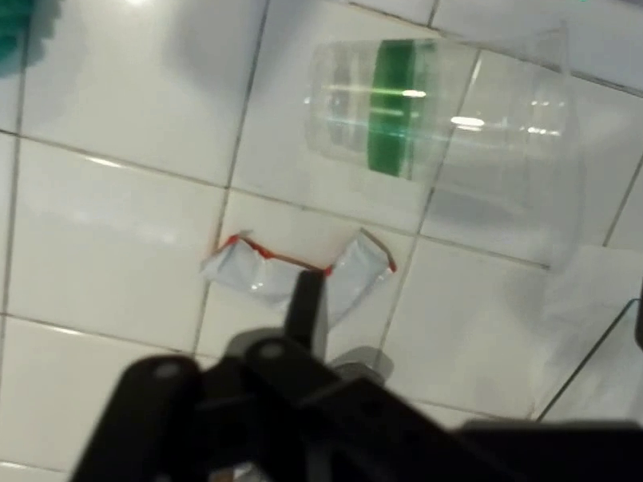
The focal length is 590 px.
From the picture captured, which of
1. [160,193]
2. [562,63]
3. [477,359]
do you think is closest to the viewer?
[562,63]

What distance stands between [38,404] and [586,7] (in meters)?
0.398

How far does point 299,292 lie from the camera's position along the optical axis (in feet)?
0.468

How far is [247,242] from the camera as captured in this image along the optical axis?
1.112 ft

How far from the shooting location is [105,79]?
31.3 cm

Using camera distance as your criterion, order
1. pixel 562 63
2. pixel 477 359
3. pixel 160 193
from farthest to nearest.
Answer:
pixel 477 359 > pixel 160 193 > pixel 562 63

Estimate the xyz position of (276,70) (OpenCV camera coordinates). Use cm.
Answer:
(-2.3, -8.9, 30.8)

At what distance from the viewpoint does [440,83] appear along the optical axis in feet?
1.009

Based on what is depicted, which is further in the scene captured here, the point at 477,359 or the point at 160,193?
the point at 477,359

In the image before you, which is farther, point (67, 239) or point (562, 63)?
point (67, 239)

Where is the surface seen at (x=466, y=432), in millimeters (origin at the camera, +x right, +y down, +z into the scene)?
(24, 31, 94)

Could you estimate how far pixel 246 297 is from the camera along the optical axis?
0.357 metres

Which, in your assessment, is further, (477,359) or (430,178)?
(477,359)

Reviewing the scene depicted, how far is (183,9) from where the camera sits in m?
0.299

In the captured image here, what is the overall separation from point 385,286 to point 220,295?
0.099 metres

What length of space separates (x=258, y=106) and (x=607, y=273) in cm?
22.8

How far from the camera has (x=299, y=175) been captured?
32.9 centimetres

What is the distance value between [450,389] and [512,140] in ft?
0.552

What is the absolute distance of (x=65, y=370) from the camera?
1.248 feet

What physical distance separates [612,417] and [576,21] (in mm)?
242

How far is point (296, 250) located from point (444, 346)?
11.4cm

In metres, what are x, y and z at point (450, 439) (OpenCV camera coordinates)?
(0.019, 0.029, 0.084)

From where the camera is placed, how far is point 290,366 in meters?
0.112
